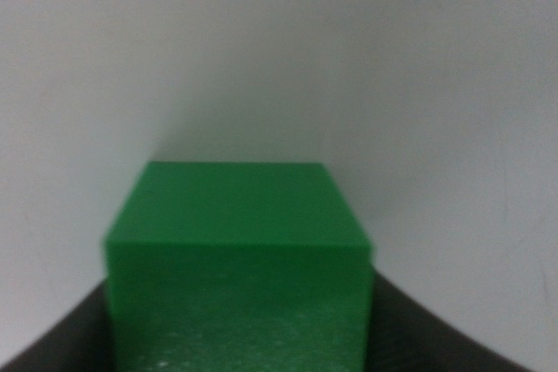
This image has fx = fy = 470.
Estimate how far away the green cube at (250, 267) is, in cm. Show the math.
True size ≈ 5.2 cm
Opposite edges: (107, 267), (371, 267)
Size in pixels = 371 - 107 = 264 px
Distance = focal length × true size / size in pixels = 470 × 5.2 / 264 = 9.3 cm
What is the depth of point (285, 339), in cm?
9.6
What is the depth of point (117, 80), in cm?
12.6
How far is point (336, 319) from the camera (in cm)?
9.6
